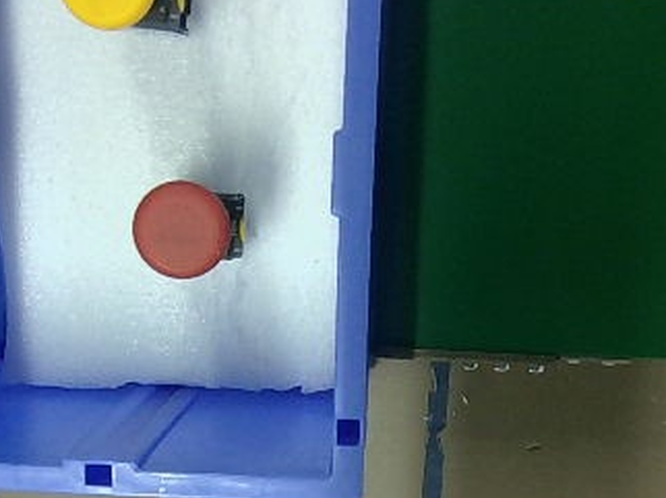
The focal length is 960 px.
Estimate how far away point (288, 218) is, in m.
0.447
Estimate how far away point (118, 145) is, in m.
0.448
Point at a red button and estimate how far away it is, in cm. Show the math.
Location: (183, 222)
Edge pixels: (147, 195), (216, 264)
Size in pixels = sqrt((216 - 147)**2 + (264 - 195)**2) = 98 px
Actual size ~ 3.8 cm
Distance = focal length * actual size / size in pixels = 960 * 3.8 / 98 = 37.2 cm
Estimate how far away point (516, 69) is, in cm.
38.9
